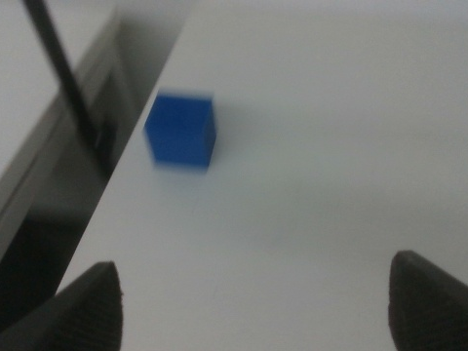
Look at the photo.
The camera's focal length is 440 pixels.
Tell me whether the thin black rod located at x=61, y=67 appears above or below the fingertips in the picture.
above
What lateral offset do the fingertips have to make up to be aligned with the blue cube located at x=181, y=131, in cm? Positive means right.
-5.7
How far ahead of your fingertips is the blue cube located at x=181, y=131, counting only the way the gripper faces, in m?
0.257
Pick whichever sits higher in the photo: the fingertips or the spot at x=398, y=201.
the spot at x=398, y=201
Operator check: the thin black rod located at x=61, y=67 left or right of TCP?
left
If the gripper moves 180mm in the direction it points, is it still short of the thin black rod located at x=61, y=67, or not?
yes
